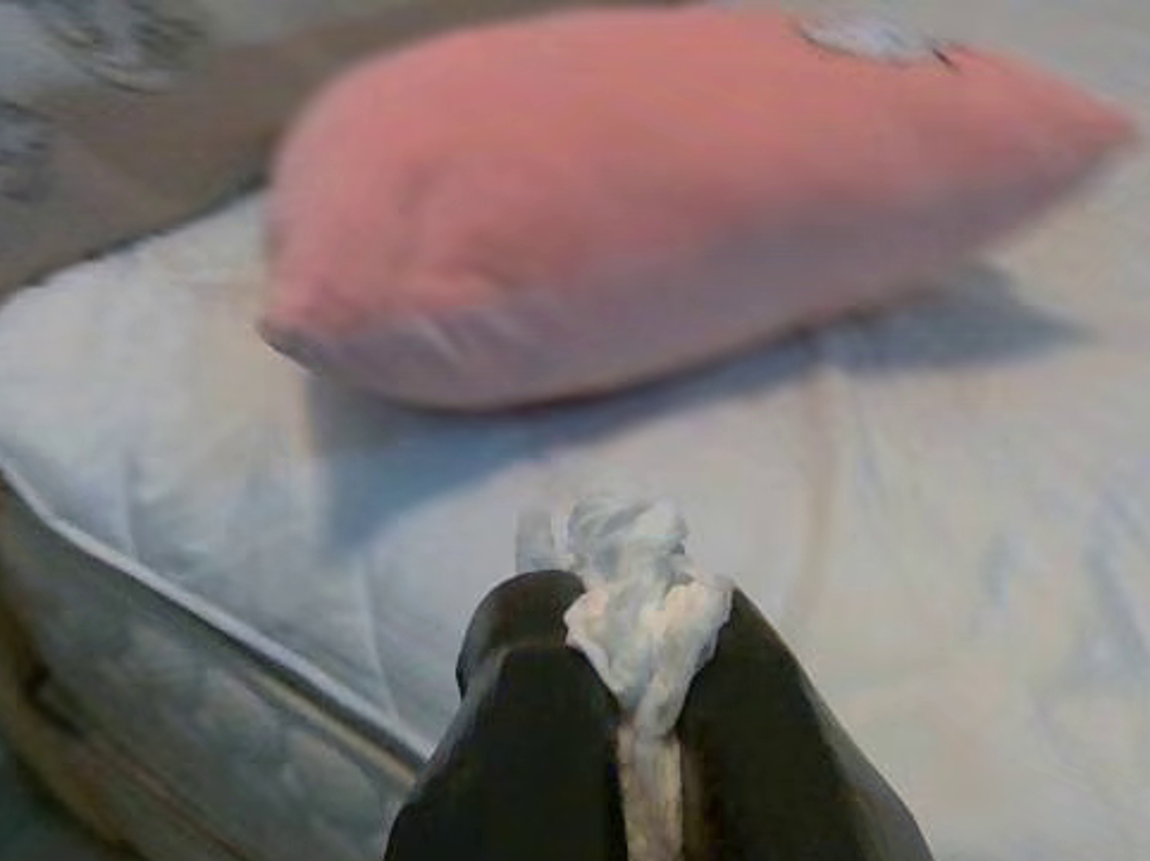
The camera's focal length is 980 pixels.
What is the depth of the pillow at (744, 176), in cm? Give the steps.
Real span ≈ 38.5 cm
Endpoints: (269, 252), (1130, 116)
Span in pixels = √((1130 − 269)² + (252 − 116)²) = 872 px
Depth = focal length × real span / span in pixels = 980 × 38.5 / 872 = 43.3 cm
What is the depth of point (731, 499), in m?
0.453
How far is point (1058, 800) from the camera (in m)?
0.340
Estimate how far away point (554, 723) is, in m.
0.064
